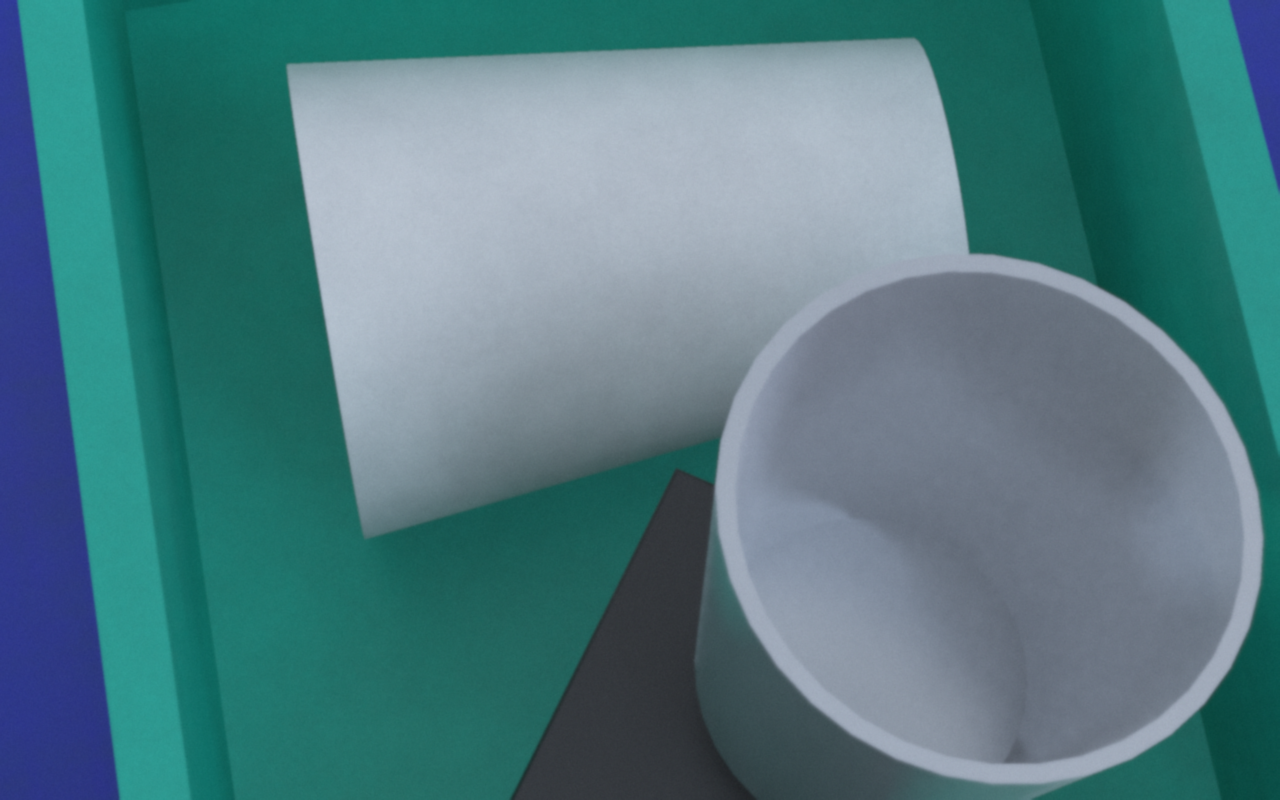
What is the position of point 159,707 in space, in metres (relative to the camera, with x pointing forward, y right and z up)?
(0.641, -0.075, -0.048)

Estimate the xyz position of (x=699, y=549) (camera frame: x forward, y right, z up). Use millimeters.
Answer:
(716, 10, -26)

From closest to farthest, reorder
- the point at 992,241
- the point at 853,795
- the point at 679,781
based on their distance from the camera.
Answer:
the point at 853,795
the point at 679,781
the point at 992,241

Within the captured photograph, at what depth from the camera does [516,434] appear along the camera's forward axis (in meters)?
0.723

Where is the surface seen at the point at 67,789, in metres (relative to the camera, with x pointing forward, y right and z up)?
(0.762, -0.106, -0.072)

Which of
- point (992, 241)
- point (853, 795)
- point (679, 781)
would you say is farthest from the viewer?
point (992, 241)

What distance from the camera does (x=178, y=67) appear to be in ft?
2.685

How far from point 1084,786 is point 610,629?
0.103 metres

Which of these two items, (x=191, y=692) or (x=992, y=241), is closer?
(x=191, y=692)

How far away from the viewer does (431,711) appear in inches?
30.07

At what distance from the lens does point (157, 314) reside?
0.763 m

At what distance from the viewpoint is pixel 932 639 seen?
70.2cm

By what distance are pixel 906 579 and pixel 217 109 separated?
0.191 meters

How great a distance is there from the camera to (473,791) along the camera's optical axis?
758 millimetres

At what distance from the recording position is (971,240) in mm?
801

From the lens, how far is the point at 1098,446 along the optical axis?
666 millimetres

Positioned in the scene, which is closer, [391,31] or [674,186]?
[674,186]

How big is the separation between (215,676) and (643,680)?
95mm

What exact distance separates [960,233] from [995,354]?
6.8 centimetres

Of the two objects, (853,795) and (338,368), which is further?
(338,368)

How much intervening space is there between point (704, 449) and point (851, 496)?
0.088m

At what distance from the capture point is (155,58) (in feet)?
2.688
